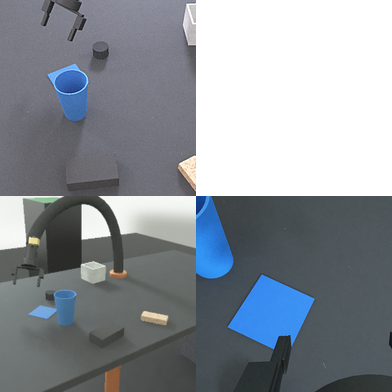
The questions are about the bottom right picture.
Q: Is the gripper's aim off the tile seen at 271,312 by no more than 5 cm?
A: No
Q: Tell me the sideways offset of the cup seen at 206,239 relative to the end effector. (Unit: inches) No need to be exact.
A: Left 5 in
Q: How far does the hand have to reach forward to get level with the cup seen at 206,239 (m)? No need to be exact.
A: About 0.06 m
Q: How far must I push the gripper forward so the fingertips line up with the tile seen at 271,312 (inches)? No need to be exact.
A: About 4 in
